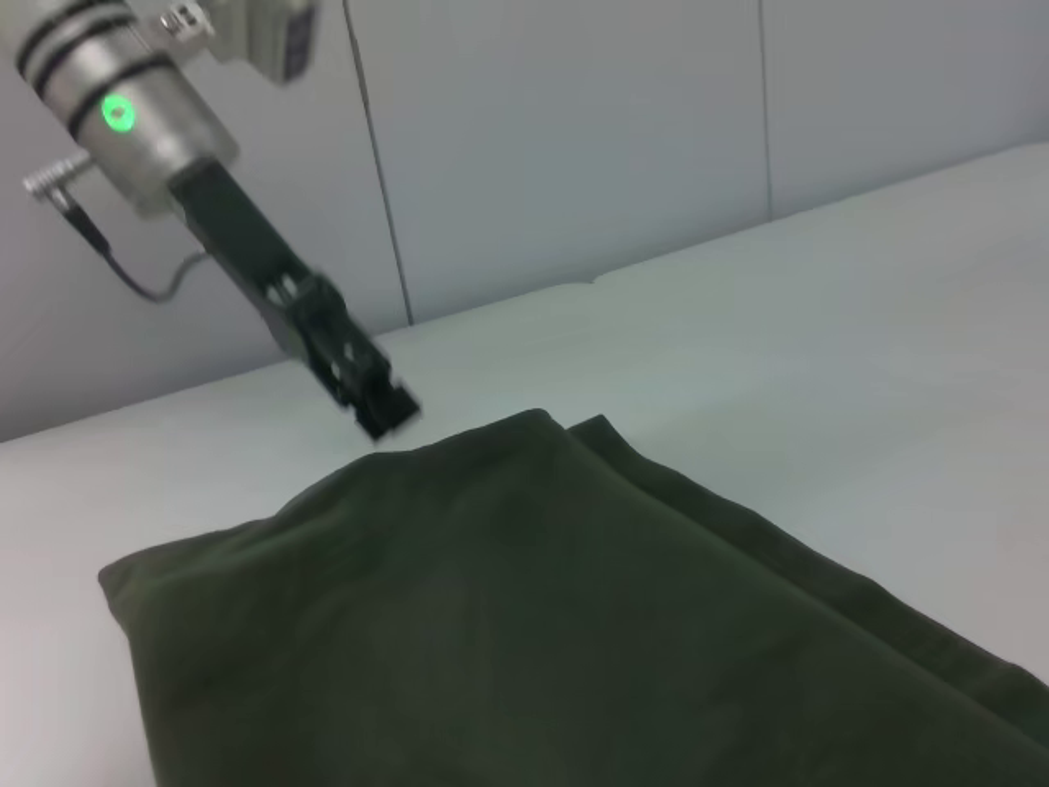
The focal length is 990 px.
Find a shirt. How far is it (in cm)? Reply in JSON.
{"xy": [490, 623], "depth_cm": 38.8}
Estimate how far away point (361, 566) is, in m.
0.43
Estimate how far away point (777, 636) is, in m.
0.35
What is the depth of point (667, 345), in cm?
67.7
